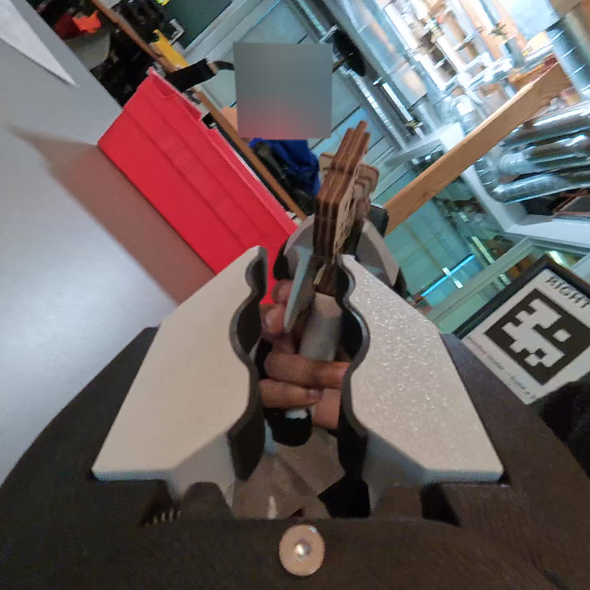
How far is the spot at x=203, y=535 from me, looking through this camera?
2 inches

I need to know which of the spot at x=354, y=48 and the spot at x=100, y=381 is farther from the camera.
The spot at x=354, y=48

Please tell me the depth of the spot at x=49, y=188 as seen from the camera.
11 inches

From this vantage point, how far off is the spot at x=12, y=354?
7 inches

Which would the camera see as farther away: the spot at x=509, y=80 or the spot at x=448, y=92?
The spot at x=448, y=92

